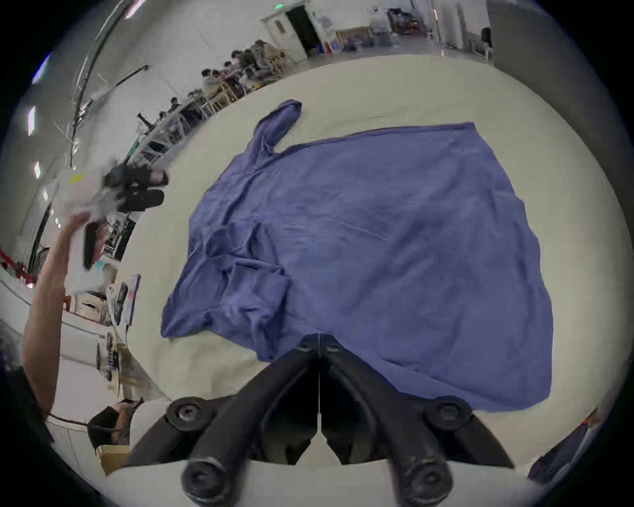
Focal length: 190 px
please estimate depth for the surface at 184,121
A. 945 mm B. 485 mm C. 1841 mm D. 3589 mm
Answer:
D
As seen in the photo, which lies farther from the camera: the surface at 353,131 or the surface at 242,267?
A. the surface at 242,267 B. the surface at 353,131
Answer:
B
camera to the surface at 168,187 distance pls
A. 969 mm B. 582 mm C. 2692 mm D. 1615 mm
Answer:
B
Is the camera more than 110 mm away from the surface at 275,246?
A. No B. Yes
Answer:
B
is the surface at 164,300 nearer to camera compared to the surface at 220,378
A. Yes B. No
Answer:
B
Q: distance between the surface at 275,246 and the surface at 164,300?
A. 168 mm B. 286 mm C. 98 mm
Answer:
B
